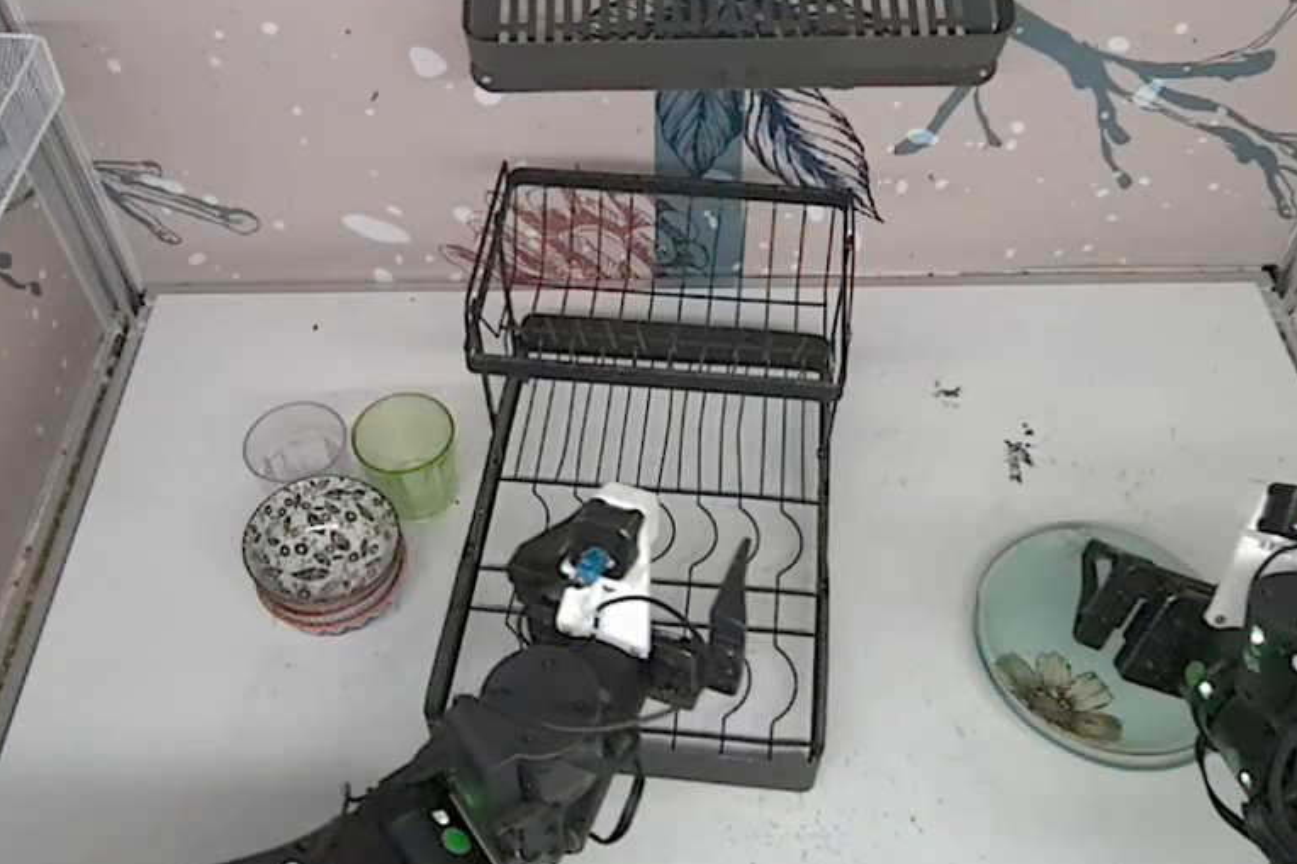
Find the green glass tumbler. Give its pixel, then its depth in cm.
(401, 442), 103.3 cm
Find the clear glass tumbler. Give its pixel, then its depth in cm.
(313, 442), 105.9 cm
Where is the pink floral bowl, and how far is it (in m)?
(333, 538), 0.990 m
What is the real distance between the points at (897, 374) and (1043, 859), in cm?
45.6
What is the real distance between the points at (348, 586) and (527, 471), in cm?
18.1
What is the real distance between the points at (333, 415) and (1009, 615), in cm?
56.4
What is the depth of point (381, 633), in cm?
97.8
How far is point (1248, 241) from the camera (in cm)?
123.0
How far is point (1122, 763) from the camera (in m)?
0.879
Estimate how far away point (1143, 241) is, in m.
1.239
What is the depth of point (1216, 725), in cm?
67.7
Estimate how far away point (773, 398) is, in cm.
84.7
